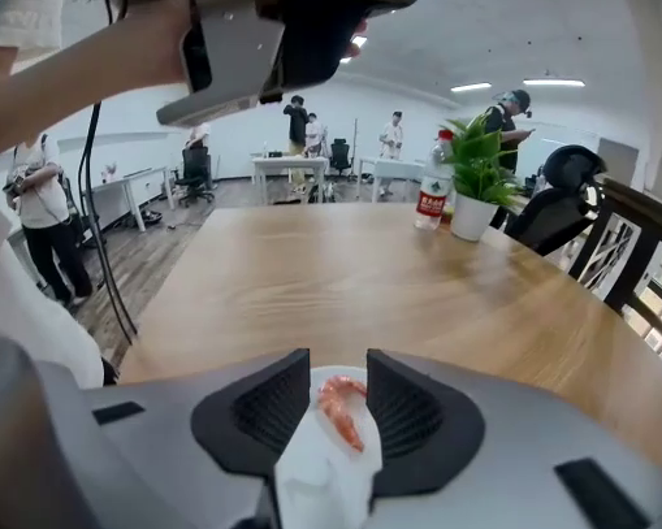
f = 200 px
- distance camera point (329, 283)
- 28.0 centimeters
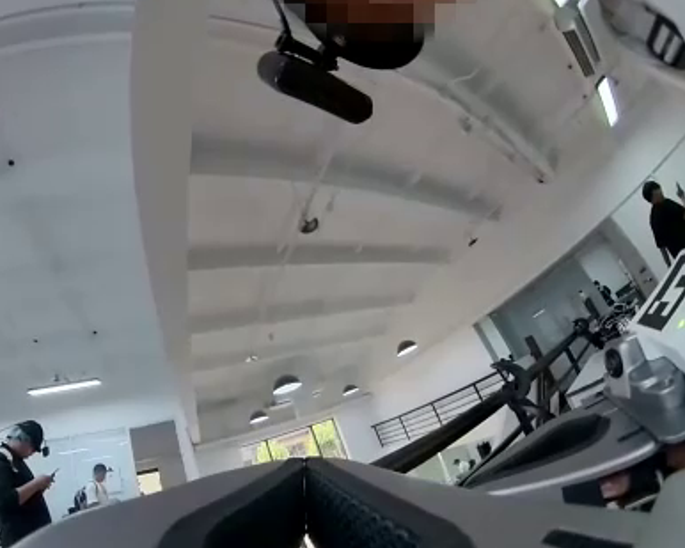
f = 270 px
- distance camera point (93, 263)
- 244.1 centimeters
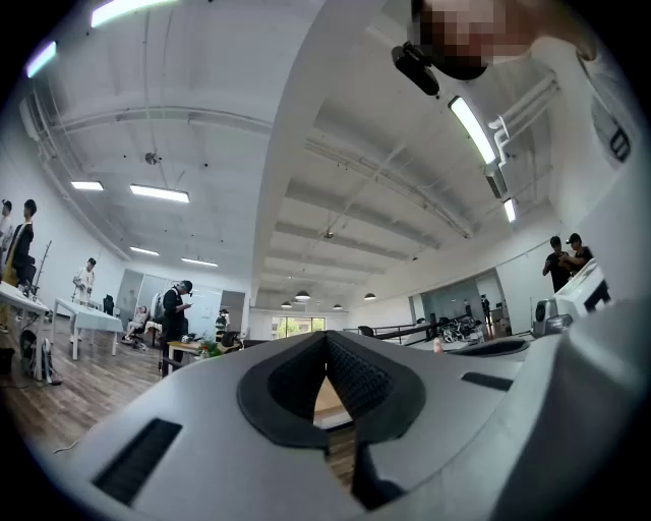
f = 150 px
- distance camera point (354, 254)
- 586.8 centimeters
